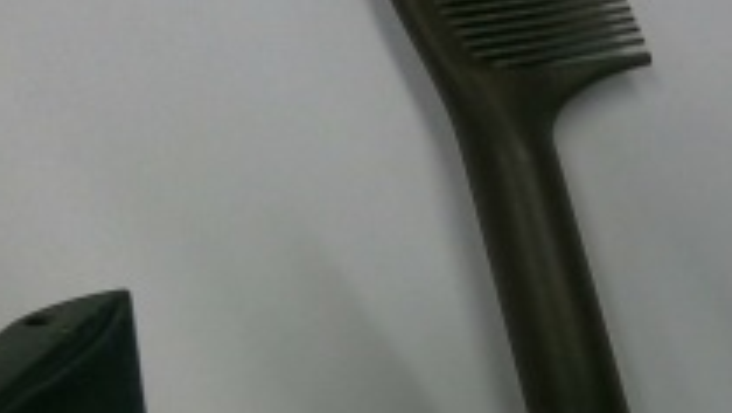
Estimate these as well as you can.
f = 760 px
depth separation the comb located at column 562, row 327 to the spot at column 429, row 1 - 0.022 metres
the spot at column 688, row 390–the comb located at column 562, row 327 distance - 0.034 metres
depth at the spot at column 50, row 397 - 0.071 metres
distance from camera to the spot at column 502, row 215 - 0.145 metres
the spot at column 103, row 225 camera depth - 0.161 metres
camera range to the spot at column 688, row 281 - 0.154 metres
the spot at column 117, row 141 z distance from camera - 0.165 metres
